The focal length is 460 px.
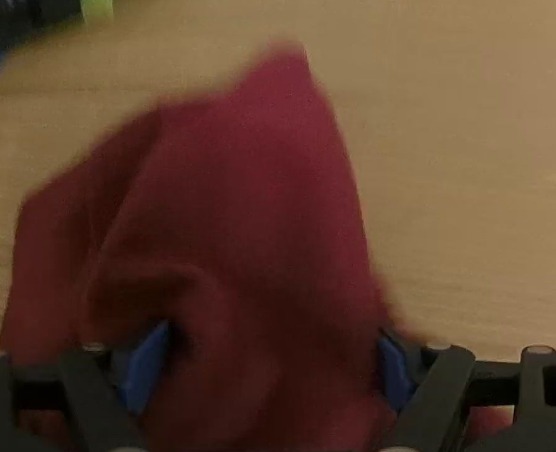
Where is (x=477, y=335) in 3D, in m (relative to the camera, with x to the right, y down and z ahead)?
(0.077, 0.041, 0.163)

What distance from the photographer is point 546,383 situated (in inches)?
3.30

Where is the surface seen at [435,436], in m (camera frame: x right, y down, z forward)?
(0.025, 0.033, 0.065)

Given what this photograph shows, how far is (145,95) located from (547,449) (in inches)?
10.26

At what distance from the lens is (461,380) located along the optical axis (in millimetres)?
84

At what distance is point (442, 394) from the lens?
78 millimetres

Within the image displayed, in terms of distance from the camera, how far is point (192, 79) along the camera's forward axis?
256 millimetres

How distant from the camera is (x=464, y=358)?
3.67 inches

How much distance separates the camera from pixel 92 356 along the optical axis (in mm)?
94

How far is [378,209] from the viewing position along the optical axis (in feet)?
0.646

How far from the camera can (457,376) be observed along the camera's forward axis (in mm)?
85

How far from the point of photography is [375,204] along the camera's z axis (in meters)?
0.199

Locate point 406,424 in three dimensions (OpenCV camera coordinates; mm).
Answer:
(21, 32, 69)
